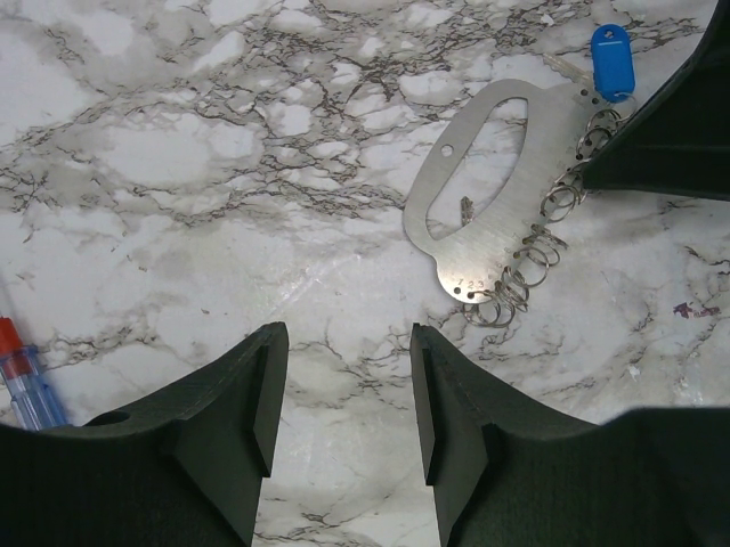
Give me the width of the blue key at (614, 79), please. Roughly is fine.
Approximately 22 mm

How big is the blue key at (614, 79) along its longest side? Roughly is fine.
Approximately 48 mm

